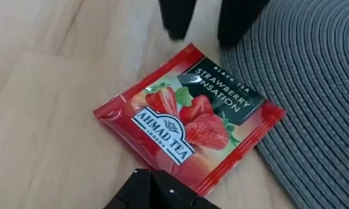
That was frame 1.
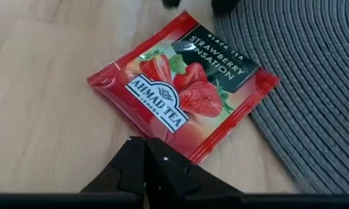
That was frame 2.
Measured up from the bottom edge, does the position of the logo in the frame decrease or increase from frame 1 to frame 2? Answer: increase
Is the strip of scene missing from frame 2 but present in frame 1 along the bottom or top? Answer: top
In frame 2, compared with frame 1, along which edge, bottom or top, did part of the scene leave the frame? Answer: top
